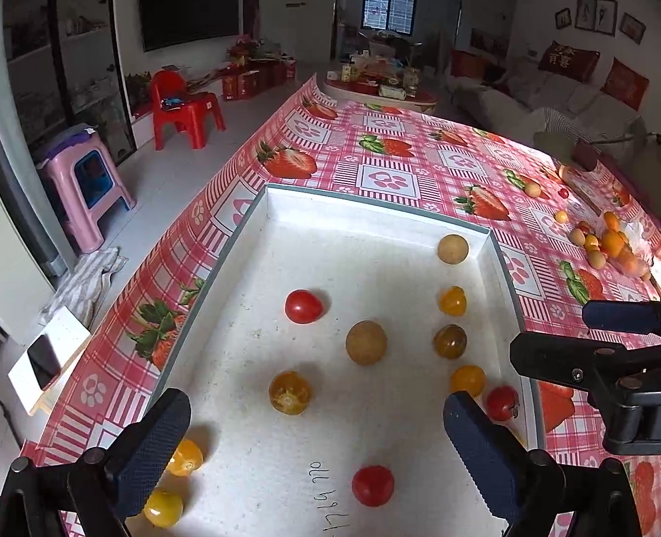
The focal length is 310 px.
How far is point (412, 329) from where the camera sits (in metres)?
0.202

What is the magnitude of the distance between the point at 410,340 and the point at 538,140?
5.228ft

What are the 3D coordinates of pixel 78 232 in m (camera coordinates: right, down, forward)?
(-1.023, -0.183, 0.938)

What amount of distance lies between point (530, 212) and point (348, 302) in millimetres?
333

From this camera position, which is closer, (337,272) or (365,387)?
(365,387)

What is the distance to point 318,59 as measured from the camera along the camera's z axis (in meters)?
3.987

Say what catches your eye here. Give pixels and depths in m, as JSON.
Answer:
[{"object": "white shallow tray", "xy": [361, 202], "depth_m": 0.259}, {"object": "pink stool", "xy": [84, 187], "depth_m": 0.937}, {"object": "red chair", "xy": [183, 109], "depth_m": 1.545}]

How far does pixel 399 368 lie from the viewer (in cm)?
18.0

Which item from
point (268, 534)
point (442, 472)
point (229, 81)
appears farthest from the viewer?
point (229, 81)

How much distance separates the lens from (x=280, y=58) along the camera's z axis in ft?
10.231

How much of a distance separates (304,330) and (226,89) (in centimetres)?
312.8

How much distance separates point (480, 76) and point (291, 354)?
400.7 centimetres

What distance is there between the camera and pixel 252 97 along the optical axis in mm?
2697

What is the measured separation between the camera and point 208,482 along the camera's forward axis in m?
0.119

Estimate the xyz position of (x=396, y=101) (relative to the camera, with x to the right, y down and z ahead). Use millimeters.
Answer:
(379, -956, 1524)

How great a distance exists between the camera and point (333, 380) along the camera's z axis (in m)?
0.171

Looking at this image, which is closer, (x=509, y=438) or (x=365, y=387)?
(x=509, y=438)

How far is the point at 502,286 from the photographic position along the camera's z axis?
0.695ft
